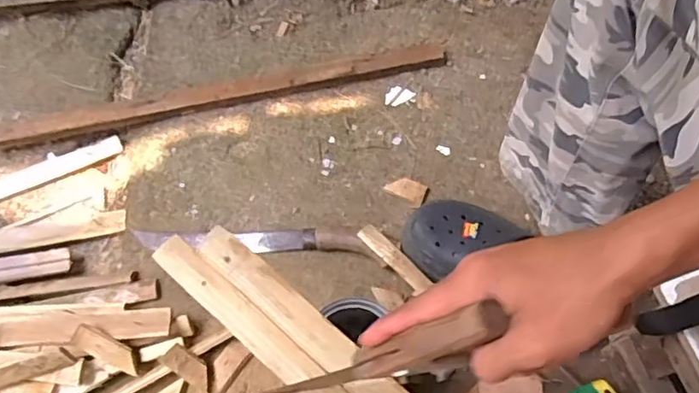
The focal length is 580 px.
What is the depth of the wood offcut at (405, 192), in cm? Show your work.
Edge pixels: (386, 183), (422, 203)
True size: about 5.8 cm
Size in pixels = sqrt((422 - 386)^2 + (203 - 183)^2) = 41 px
Depth = focal length * true size / size in pixels = 580 * 5.8 / 41 = 82.0 cm
